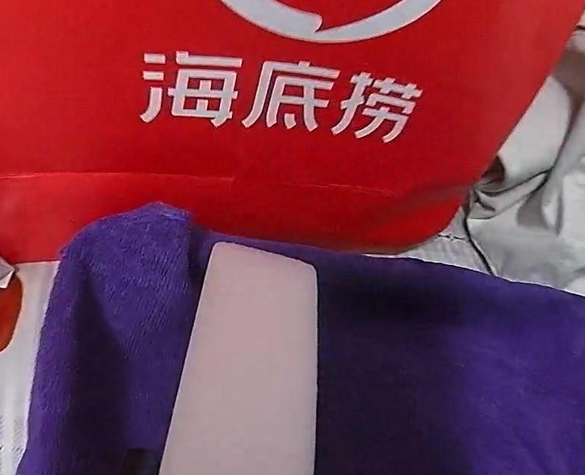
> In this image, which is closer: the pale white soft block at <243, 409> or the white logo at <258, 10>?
the pale white soft block
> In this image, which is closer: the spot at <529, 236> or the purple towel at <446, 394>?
the purple towel at <446, 394>
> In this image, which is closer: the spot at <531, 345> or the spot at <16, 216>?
the spot at <16, 216>
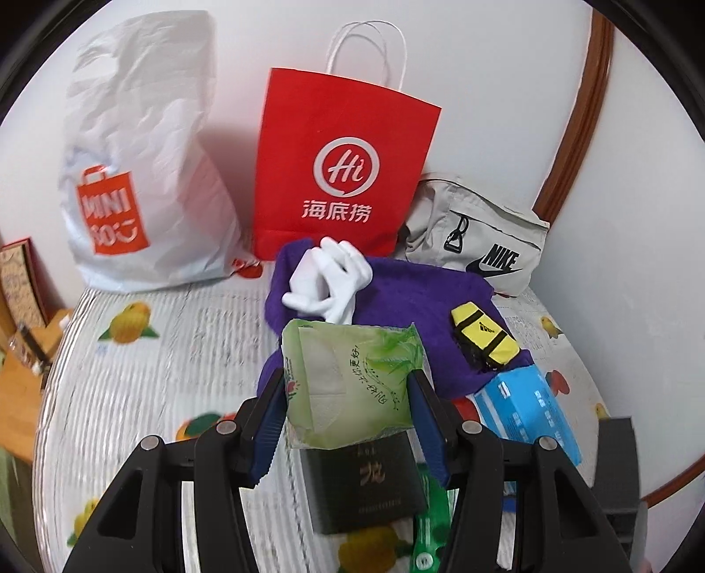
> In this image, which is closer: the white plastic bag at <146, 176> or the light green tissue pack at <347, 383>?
the light green tissue pack
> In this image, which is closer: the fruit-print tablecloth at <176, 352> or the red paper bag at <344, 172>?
the fruit-print tablecloth
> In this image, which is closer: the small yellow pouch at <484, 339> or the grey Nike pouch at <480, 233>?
the small yellow pouch
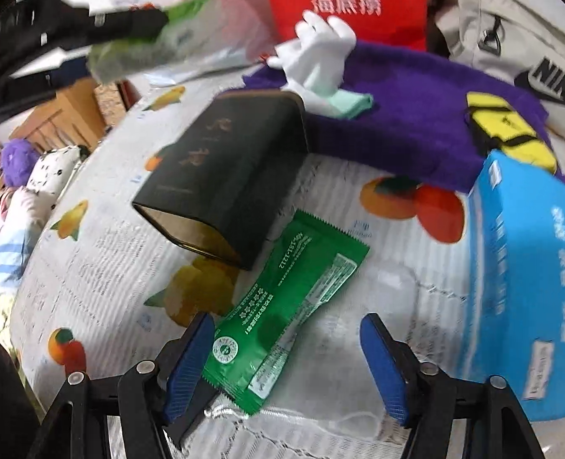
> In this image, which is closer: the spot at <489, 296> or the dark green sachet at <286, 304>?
the spot at <489, 296>
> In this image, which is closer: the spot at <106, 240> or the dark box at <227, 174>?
the dark box at <227, 174>
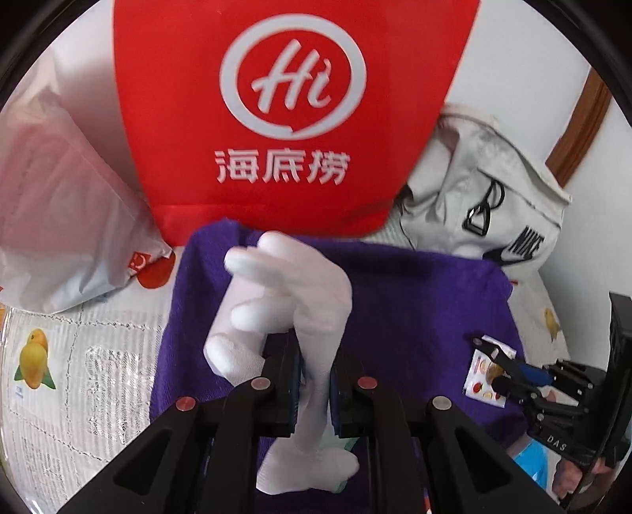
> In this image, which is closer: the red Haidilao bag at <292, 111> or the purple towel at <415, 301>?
the red Haidilao bag
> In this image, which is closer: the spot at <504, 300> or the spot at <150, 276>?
the spot at <150, 276>
